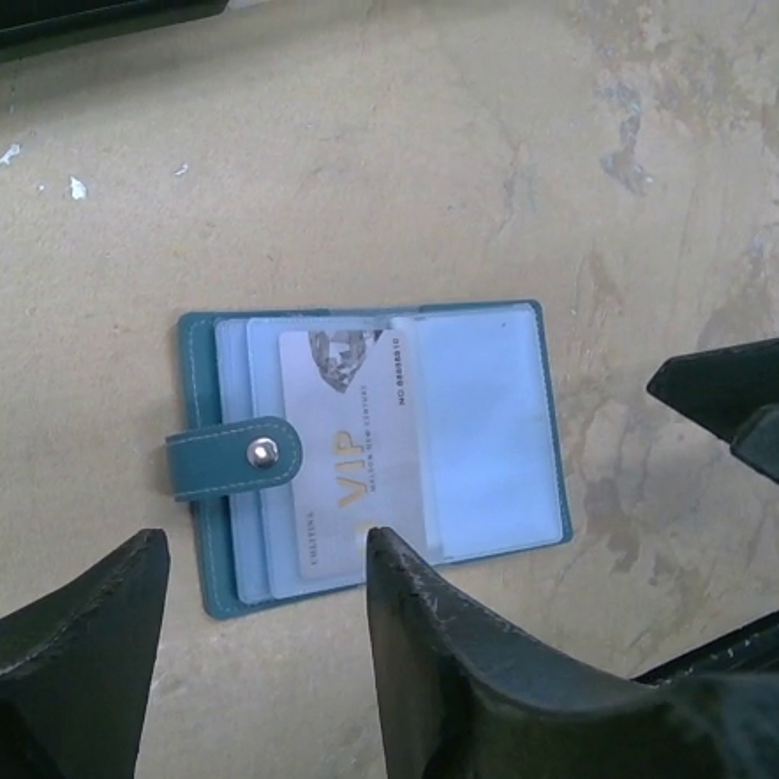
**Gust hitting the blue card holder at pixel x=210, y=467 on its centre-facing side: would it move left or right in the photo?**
left

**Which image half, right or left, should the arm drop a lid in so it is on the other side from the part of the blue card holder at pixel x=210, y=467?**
right

